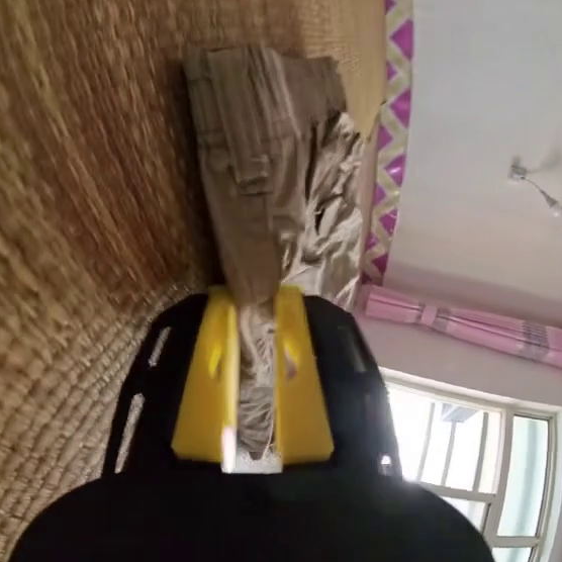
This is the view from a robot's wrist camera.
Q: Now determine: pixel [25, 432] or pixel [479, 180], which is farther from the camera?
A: pixel [479, 180]
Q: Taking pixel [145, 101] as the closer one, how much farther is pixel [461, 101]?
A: 109.7 centimeters
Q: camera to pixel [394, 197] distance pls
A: 177.0 centimeters
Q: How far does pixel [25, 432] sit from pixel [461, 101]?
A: 184.6 centimeters
